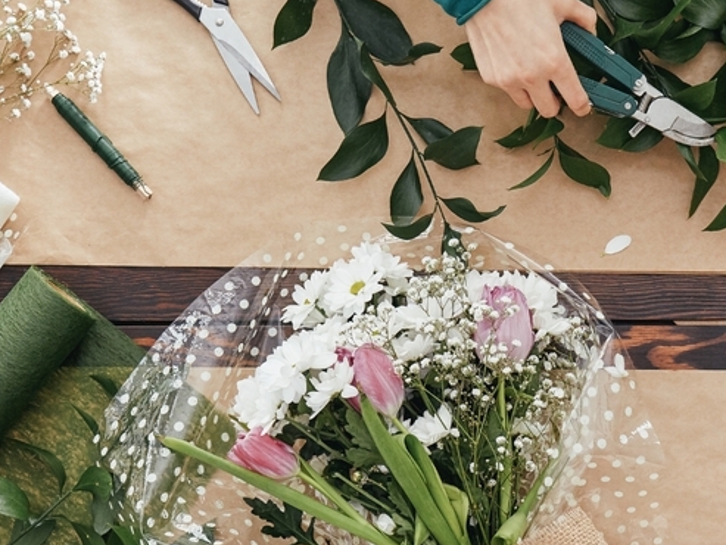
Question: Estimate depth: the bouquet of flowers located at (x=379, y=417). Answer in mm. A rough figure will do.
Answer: I'd estimate 915 mm.

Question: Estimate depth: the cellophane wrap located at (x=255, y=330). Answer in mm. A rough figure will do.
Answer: I'd estimate 1037 mm.

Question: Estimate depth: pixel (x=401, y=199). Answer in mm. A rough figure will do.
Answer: I'd estimate 1116 mm.

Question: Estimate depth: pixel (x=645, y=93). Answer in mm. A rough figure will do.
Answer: I'd estimate 1092 mm.

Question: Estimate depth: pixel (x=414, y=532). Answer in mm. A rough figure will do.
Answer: I'd estimate 952 mm.

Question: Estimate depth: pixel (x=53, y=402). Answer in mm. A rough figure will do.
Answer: I'd estimate 1120 mm.

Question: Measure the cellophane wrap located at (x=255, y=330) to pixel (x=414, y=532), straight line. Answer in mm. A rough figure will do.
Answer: It comes to 214 mm.

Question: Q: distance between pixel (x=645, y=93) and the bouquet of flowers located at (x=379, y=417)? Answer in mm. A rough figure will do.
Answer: It's about 370 mm.

